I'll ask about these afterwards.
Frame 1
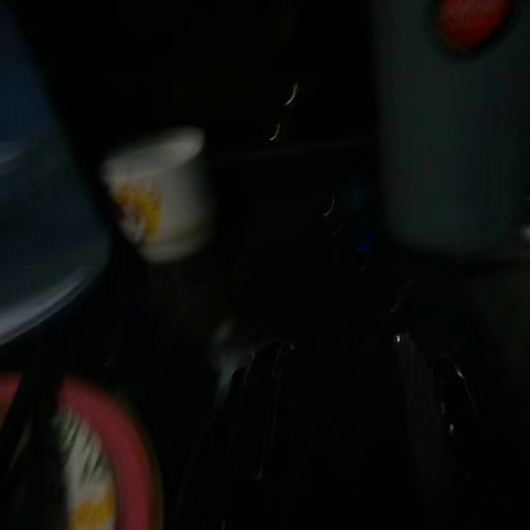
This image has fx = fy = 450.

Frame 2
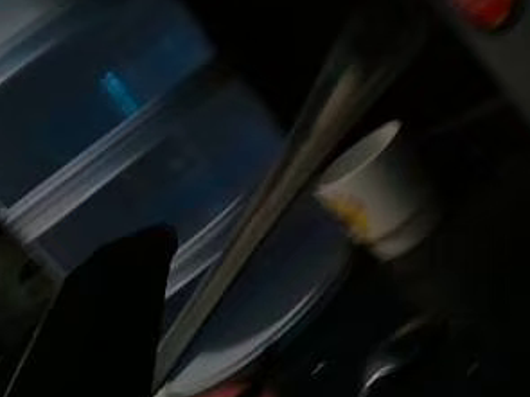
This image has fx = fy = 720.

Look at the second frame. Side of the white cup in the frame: right.
